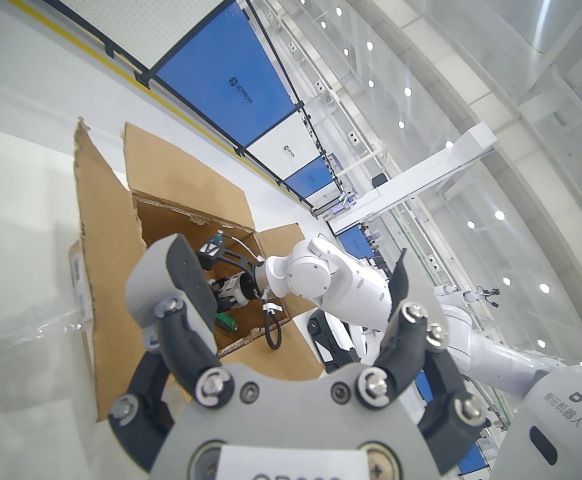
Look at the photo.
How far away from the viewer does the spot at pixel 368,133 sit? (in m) 6.32 m.
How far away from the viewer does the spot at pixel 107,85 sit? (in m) 1.41 m.
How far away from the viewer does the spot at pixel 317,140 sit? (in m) 3.52 m.
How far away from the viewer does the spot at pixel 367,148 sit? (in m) 6.26 m.
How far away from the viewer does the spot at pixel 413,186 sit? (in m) 5.31 m.
